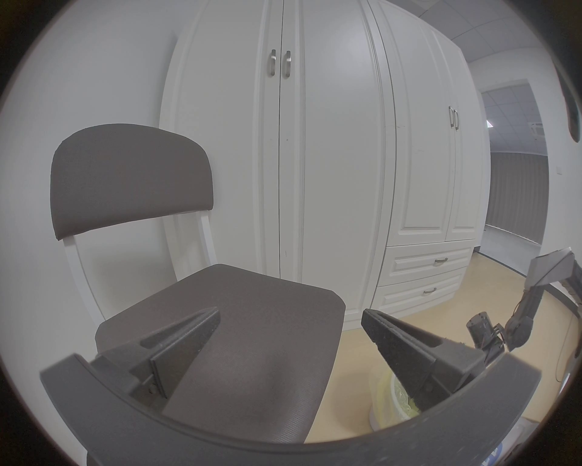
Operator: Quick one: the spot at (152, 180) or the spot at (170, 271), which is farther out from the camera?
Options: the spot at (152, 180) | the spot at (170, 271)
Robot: the spot at (170, 271)
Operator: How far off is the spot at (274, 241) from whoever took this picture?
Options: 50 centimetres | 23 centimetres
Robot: 50 centimetres
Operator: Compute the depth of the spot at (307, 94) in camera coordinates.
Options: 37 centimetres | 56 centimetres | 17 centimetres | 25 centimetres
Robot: 37 centimetres
